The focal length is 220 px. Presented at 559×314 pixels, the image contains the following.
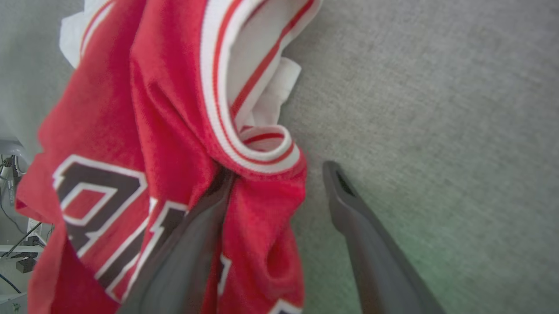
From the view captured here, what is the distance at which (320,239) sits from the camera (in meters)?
0.093

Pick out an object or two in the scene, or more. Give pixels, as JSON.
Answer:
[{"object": "striped collar", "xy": [266, 152]}]

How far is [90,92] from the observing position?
7.4cm

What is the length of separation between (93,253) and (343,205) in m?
0.093

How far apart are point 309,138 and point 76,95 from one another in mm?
88

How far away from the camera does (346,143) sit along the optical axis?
8.7 cm

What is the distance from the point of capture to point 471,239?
3.05 inches

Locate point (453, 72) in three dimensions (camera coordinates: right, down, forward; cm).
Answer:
(6.4, -3.1, 7.6)

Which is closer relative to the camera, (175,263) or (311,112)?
(175,263)

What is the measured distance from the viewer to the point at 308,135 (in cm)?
9.1

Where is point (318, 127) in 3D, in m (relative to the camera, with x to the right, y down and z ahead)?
(0.016, -0.013, 0.089)

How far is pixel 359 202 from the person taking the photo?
8.0 centimetres

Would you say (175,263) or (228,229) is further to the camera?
(228,229)

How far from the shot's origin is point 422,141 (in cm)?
8.0

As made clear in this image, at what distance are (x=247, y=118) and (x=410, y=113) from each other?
0.063 m

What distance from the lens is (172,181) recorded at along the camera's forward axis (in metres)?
0.076

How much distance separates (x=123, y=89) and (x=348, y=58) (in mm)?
88
